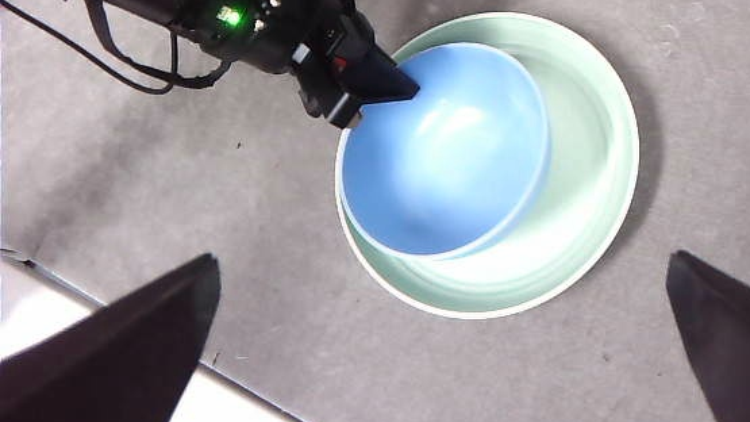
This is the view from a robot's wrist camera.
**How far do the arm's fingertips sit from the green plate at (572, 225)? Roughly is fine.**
262mm

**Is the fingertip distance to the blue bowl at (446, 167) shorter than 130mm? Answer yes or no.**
No

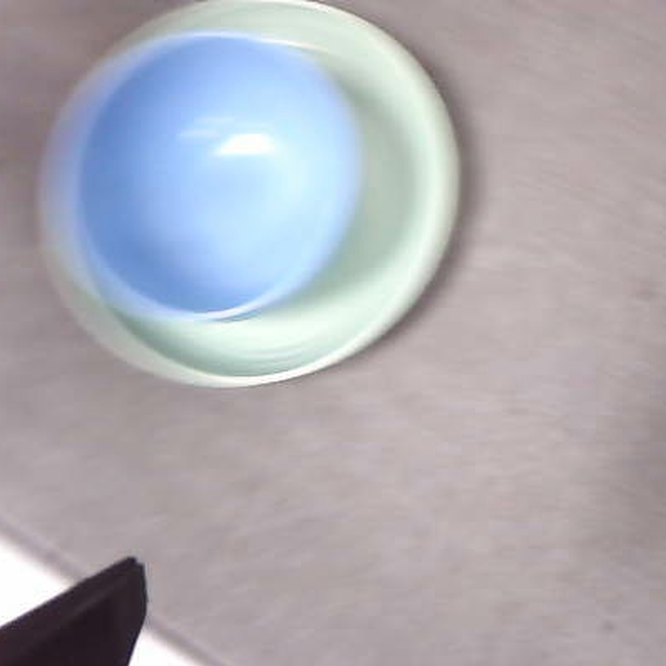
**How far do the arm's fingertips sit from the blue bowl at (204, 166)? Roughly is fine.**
322mm

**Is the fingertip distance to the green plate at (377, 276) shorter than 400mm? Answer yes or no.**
Yes

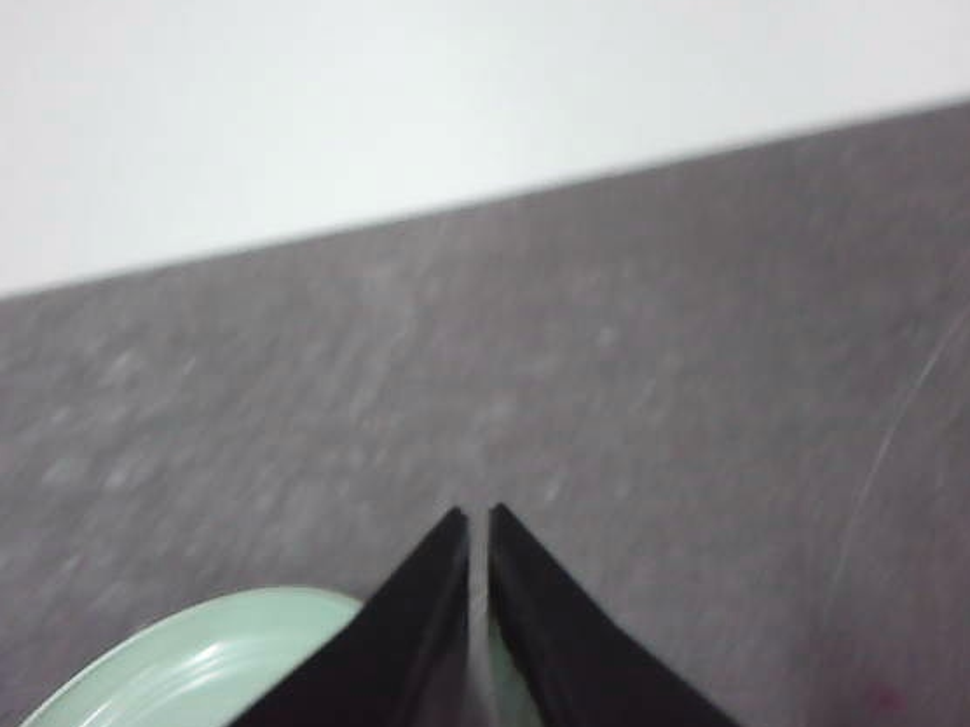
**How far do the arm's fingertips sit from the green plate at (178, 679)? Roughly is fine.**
279mm

